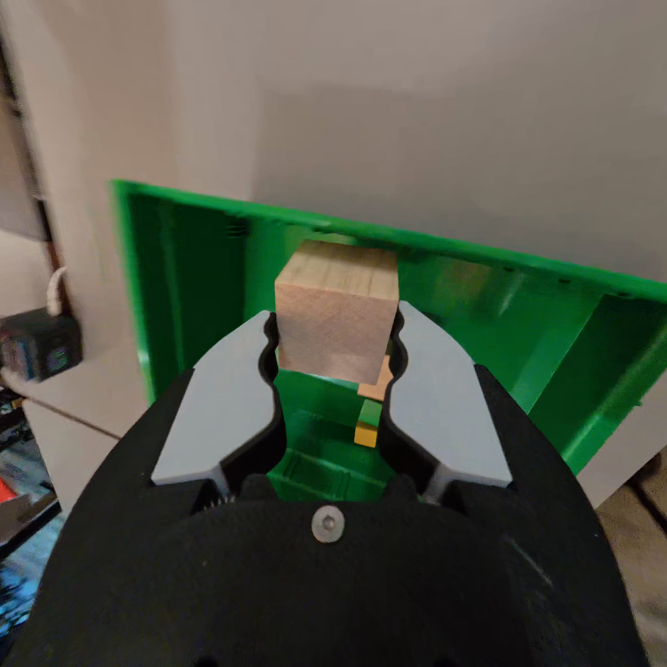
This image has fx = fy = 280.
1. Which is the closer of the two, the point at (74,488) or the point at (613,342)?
the point at (613,342)
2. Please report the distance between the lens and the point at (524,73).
approximately 15.4cm
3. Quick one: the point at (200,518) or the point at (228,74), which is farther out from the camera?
the point at (228,74)
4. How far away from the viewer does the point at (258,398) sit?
approximately 8.0cm
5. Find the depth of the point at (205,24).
approximately 18.4cm
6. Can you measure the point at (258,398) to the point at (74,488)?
approximately 73.3cm
